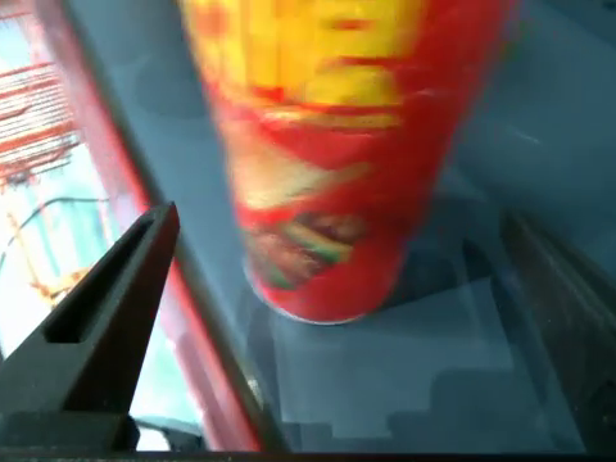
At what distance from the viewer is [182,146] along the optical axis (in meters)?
0.232

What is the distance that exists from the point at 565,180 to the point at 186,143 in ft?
0.654

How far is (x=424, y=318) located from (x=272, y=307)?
0.063m

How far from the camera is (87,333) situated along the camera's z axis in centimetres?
8.4

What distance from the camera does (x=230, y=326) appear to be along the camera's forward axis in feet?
0.576

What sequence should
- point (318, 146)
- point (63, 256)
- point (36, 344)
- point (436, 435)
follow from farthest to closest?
point (63, 256) → point (436, 435) → point (318, 146) → point (36, 344)

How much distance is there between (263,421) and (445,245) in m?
0.109

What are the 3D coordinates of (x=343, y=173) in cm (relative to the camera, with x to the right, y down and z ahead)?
(0.9, -1.5, 10.9)

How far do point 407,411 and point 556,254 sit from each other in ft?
0.284

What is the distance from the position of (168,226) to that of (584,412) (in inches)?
4.23

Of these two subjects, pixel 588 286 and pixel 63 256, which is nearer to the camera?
pixel 588 286

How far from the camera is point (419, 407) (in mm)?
156

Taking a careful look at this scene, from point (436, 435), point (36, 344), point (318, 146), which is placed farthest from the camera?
point (436, 435)

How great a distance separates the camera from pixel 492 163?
0.217 meters

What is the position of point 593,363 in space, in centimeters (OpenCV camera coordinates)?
(5.7, 2.7, 8.3)

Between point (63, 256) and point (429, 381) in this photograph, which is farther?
point (63, 256)

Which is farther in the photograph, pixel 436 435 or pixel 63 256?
pixel 63 256

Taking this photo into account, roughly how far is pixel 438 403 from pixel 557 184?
0.419ft

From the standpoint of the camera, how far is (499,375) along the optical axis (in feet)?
0.532

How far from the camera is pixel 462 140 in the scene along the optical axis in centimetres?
22.8

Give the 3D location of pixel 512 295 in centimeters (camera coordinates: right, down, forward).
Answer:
(8.8, 2.8, 18.0)

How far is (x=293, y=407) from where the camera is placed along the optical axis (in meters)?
0.158

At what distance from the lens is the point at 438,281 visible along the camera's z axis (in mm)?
184
